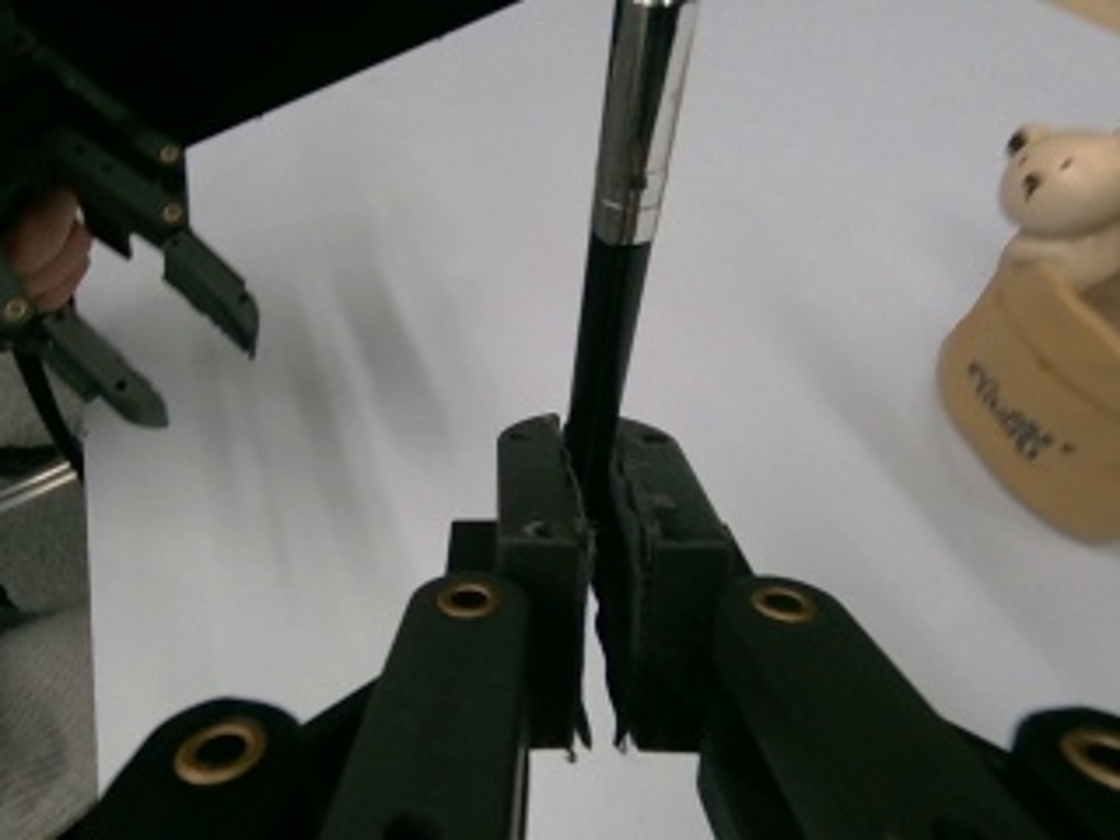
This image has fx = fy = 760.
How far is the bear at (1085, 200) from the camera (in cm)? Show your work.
Actual size: about 3.6 cm
Opposite edges: (1085, 131), (1085, 285)
Apparent size = 285 - 131 = 154 px
Depth = focal length * actual size / apparent size = 760 * 3.6 / 154 = 17.8 cm
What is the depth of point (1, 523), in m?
1.268
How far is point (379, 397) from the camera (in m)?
0.322
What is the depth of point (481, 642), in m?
0.066
